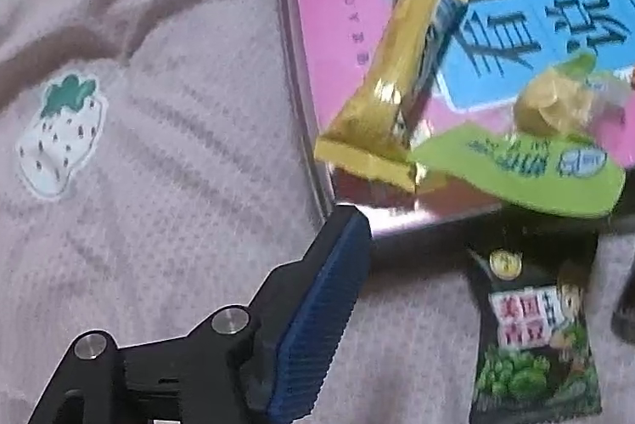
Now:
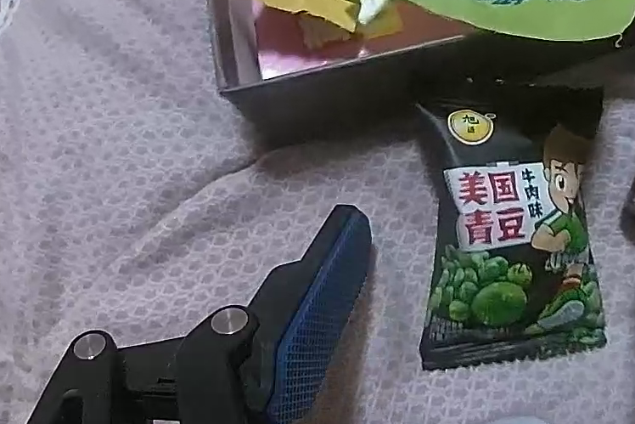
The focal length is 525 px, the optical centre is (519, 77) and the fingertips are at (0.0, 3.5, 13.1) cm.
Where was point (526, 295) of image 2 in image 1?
[546, 378]
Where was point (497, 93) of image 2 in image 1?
[523, 241]
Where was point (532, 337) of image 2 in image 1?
[550, 408]
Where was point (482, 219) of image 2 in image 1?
[515, 328]
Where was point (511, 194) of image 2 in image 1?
[535, 310]
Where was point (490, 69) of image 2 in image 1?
[517, 222]
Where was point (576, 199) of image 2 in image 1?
[580, 311]
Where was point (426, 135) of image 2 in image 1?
[472, 271]
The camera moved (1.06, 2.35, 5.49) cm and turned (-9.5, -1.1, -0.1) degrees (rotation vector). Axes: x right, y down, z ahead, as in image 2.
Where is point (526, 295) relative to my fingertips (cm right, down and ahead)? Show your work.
In image 1: (546, 378)
Lens distortion: too large to triangulate
Depth: about 11.8 cm
Right of the camera: about 0.2 cm
Down from the camera: about 5.2 cm
Offset = (right, down, depth) - fingertips = (0.2, 5.2, 11.8) - (0.0, 3.5, 13.1) = (0.2, 1.7, -1.3) cm
If I closed now, would that point be between the fingertips? maybe
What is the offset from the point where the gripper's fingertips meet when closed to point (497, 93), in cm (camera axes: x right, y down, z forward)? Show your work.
In image 1: (523, 241)
Lens distortion: too large to triangulate
Depth: about 13.5 cm
Right of the camera = (x - centre x) * depth / focal length = (497 - 519) * 13.5 / 525 = -0.6 cm
Down from the camera = (y - centre y) * depth / focal length = (93 - 77) * 13.5 / 525 = 0.4 cm
Offset = (right, down, depth) - fingertips = (-0.6, 0.4, 13.5) - (0.0, 3.5, 13.1) = (-0.6, -3.1, 0.4) cm
If I closed now, would that point be between the fingertips? no
